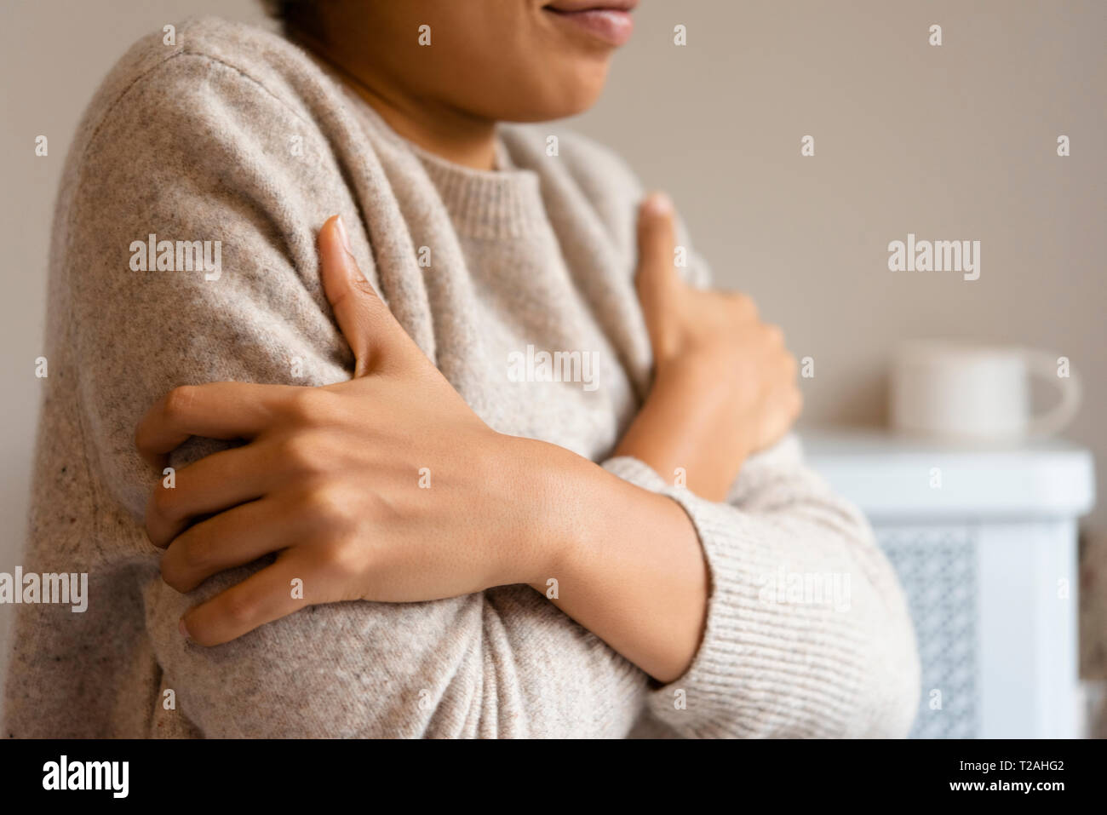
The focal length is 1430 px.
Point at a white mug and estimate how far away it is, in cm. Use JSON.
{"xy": [977, 391], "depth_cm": 94.4}
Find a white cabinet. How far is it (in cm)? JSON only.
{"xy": [977, 571], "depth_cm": 87.1}
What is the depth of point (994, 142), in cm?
100.0
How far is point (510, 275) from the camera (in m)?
0.638
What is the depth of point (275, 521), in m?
0.488
